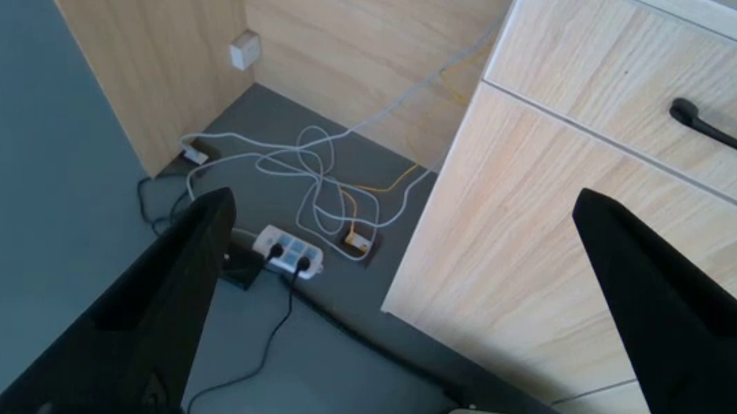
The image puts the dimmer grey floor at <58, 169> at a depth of 39.5 inches.
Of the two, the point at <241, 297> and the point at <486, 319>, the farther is the point at <241, 297>.
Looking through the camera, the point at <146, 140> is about 40.9 inches away.
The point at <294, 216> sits 43.6 inches from the camera.
